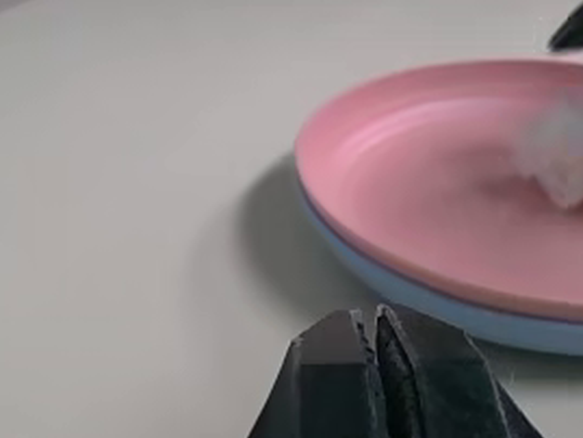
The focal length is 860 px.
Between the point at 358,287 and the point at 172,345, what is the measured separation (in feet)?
0.216

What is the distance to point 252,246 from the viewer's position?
0.308 m

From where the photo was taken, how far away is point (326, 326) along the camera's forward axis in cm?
8.4

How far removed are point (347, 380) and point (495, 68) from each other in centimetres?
33.1

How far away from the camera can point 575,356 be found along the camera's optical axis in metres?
0.250

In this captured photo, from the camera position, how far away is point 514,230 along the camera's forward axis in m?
0.301

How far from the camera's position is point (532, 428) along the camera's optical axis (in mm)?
70

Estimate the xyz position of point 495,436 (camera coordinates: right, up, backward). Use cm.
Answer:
(1.6, -1.7, -6.7)

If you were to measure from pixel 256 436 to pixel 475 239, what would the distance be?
0.236 metres

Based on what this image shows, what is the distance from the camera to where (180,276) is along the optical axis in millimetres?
294

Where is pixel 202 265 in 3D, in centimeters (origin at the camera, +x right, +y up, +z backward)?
(-3.1, -1.6, -29.9)

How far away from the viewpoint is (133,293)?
0.942 feet

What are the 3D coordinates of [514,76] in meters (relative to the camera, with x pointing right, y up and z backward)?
(0.099, 0.063, -0.382)

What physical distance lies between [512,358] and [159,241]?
5.24 inches

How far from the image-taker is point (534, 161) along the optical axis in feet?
1.064

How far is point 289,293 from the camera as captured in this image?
0.284 meters
